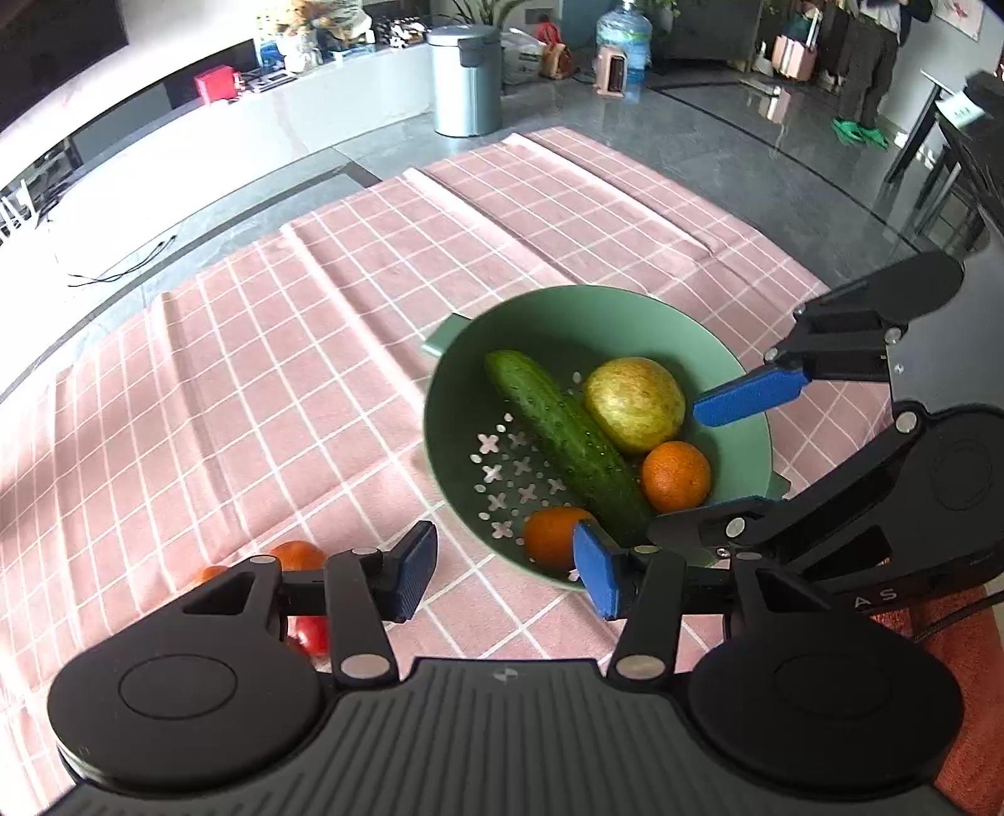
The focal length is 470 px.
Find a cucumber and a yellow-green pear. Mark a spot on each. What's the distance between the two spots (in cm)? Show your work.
Cucumber: at (565, 432), depth ≈ 27.4 cm
Yellow-green pear: at (634, 405), depth ≈ 27.6 cm
Difference across the image ≈ 4.6 cm
Depth difference = 27.6 - 27.4 = 0.2 cm
Total distance = √(difference across the image² + depth difference²) = √(4.6² + 0.2²) = 4.6 cm
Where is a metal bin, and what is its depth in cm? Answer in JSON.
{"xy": [464, 78], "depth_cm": 124.4}
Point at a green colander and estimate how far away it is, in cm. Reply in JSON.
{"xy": [615, 313], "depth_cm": 30.8}
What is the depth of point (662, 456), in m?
0.274
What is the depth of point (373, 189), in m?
0.508
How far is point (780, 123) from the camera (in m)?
1.893
